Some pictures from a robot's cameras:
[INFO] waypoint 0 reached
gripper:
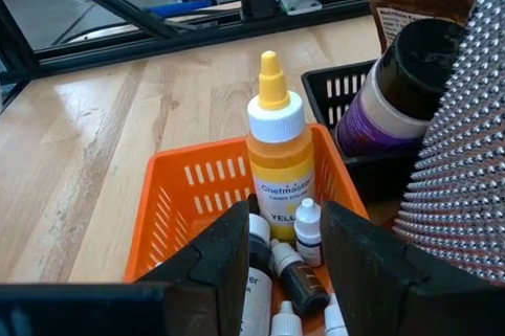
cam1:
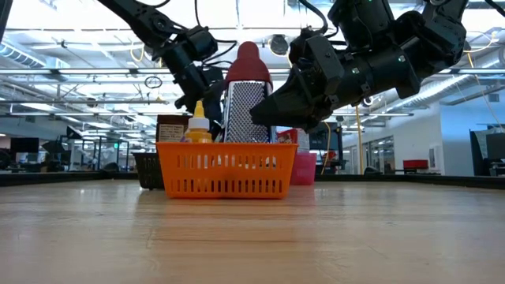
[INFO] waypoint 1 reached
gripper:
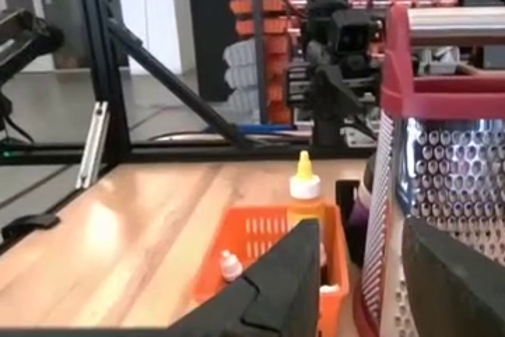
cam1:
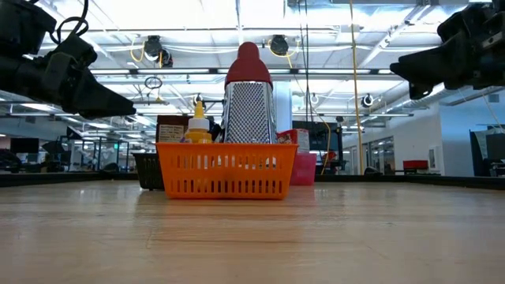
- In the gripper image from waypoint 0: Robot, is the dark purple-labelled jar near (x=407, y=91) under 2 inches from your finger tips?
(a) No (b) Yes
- (a) No
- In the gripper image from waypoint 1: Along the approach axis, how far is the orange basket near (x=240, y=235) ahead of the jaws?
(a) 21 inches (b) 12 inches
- (b) 12 inches
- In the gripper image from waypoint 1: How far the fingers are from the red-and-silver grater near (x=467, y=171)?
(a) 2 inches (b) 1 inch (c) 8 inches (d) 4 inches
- (c) 8 inches
